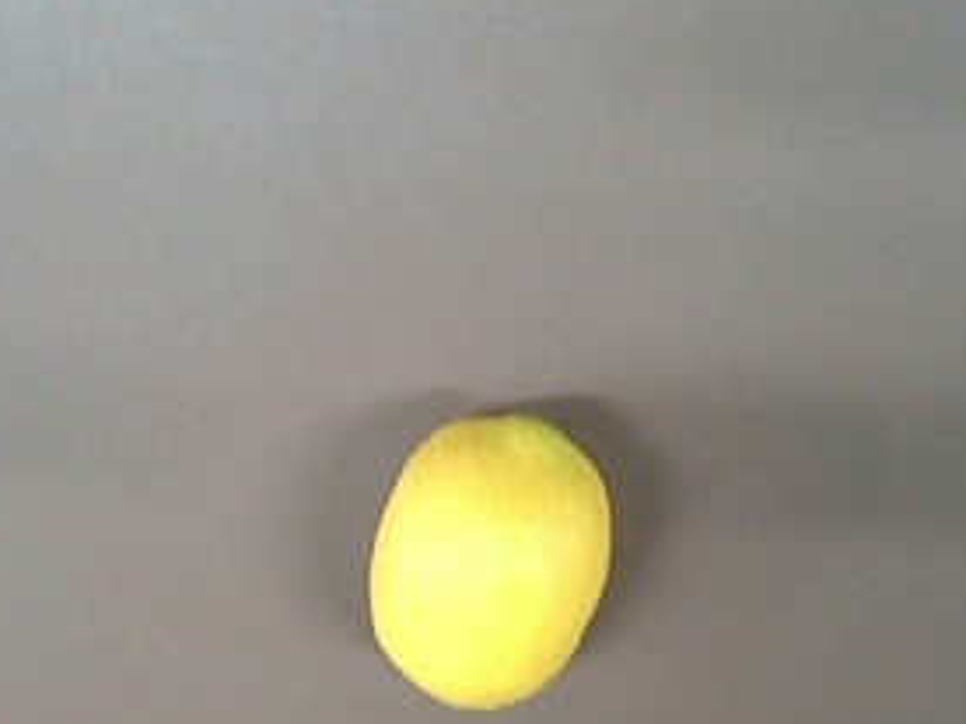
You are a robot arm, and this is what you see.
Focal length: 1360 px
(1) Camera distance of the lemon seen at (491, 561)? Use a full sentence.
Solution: Measured from the camera, the lemon seen at (491, 561) is 34.3 cm away.
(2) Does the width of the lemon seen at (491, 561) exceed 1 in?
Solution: Yes.
